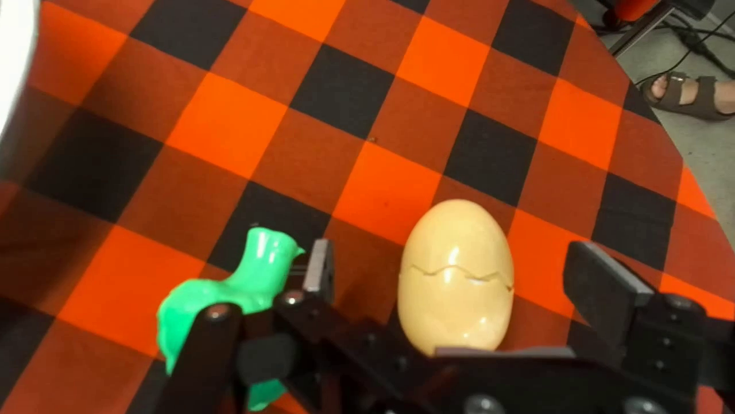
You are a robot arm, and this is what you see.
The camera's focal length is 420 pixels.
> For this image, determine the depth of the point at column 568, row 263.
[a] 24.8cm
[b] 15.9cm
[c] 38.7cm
b
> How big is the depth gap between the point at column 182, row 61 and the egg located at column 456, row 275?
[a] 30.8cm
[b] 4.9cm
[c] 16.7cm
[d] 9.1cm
b
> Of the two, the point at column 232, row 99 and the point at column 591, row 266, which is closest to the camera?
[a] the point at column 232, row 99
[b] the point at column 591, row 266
b
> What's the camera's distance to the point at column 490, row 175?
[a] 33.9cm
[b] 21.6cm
b
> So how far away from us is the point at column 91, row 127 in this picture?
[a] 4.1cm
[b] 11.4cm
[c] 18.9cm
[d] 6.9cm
c
